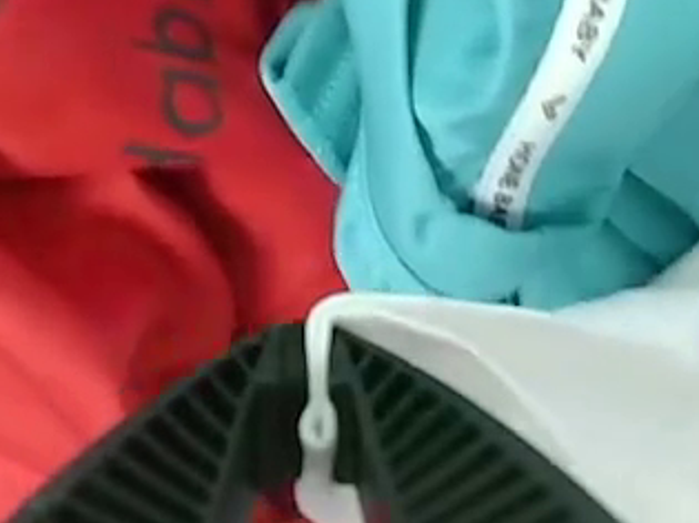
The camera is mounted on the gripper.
The distance between the camera and pixel (14, 167) comes out to 17.4 cm.
From the viewpoint, pixel (309, 125) is farther than pixel (327, 357) by approximately 5.9 cm.
Pixel (464, 413) has a depth from the camera of 11.1 cm.
Going straight from pixel (309, 125) to pixel (464, 413) covers 9.0 cm.
The camera is separated from pixel (673, 258) by 21.6 cm.
Going straight from pixel (14, 167) to pixel (327, 357) covers 7.6 cm.
